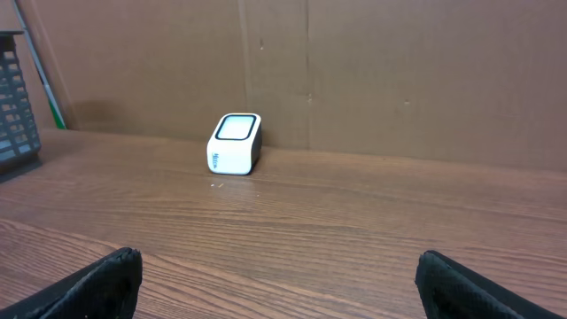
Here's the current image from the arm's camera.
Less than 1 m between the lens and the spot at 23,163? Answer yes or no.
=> yes
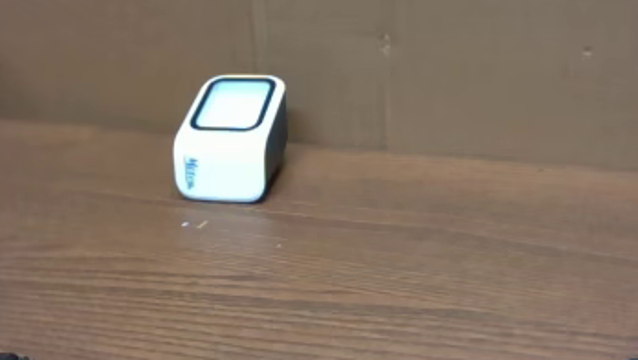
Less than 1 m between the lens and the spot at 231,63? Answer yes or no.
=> yes
